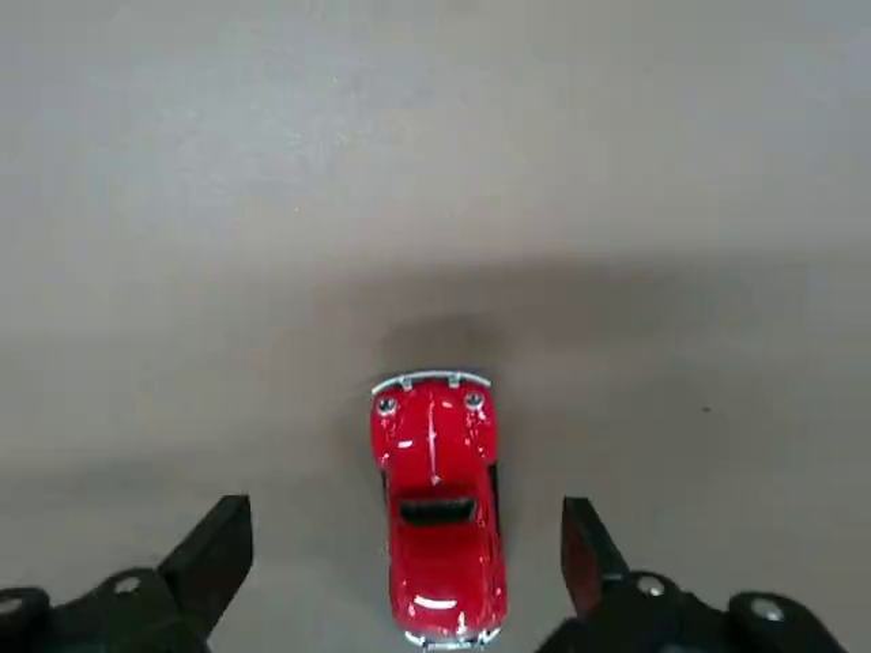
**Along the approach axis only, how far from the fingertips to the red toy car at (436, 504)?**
1.9 centimetres.

